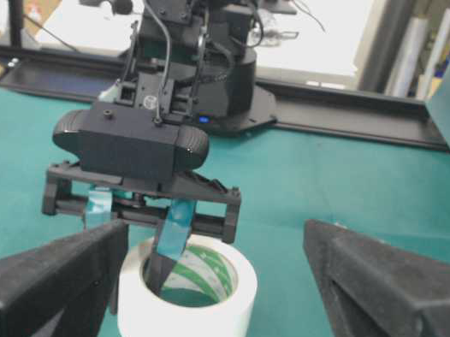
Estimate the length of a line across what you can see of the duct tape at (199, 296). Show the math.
Real span ≈ 10.5 cm
Edges: (118, 324), (255, 277)
Apparent span = √((255 − 118)² + (324 − 277)²) = 145 px
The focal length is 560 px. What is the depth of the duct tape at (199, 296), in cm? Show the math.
Depth = focal length × real span / apparent span = 560 × 10.5 / 145 = 40.6 cm
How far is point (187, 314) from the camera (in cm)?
36.9
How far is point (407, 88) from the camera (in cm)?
355.1
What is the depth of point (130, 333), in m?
0.393
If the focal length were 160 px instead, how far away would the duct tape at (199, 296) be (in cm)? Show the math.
Depth = focal length × real span / apparent span = 160 × 10.5 / 145 = 11.6 cm
